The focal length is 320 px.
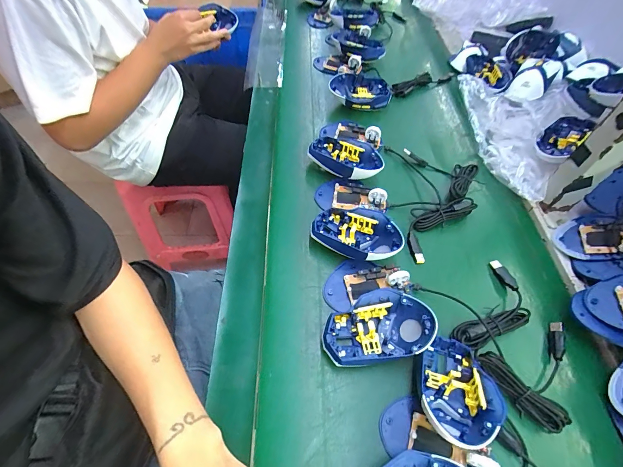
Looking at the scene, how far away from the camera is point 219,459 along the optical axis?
0.882ft

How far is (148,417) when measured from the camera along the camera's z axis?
277 mm

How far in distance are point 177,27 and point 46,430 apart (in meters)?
0.660

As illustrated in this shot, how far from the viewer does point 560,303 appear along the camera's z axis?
40.8 centimetres

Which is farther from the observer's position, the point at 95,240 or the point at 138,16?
the point at 138,16

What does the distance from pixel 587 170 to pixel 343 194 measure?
0.316 meters

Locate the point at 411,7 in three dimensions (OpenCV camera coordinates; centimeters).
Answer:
(25.3, -56.8, 79.4)

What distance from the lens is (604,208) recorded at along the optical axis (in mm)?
450

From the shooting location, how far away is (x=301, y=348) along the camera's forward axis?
1.186 ft

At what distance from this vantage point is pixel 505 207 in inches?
19.97

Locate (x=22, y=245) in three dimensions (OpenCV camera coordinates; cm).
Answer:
(-23.0, 1.0, 25.0)

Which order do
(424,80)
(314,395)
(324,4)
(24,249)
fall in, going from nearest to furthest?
(24,249) < (314,395) < (424,80) < (324,4)

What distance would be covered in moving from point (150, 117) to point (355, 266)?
1.946ft

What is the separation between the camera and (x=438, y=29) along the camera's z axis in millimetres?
771

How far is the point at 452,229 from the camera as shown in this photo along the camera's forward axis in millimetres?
461

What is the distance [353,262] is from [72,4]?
58.7cm

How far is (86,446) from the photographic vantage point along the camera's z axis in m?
0.304

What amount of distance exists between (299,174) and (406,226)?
0.193 meters

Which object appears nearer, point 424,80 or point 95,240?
point 95,240

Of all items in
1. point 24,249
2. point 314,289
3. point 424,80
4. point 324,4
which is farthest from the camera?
point 324,4

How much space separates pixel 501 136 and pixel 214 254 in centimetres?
86.2

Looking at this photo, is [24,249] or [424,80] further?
[424,80]

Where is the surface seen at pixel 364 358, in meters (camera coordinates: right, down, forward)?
(0.054, 0.129, 0.326)
